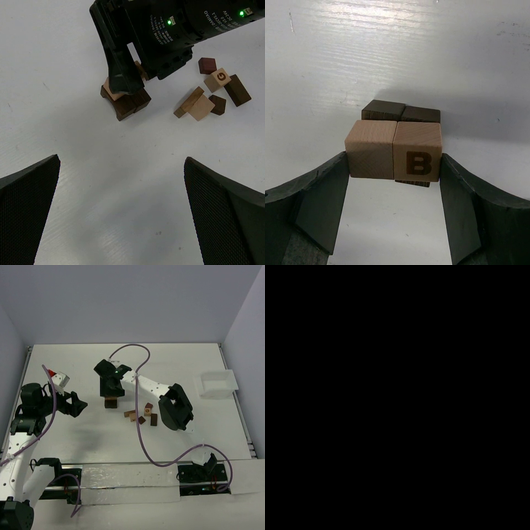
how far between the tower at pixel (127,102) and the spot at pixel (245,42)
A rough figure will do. Roughly 33cm
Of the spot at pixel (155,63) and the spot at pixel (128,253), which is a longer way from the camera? The spot at pixel (128,253)
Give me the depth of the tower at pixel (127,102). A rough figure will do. Roughly 35cm
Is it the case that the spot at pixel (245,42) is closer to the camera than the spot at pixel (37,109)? No
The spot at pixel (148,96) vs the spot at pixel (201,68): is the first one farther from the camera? No
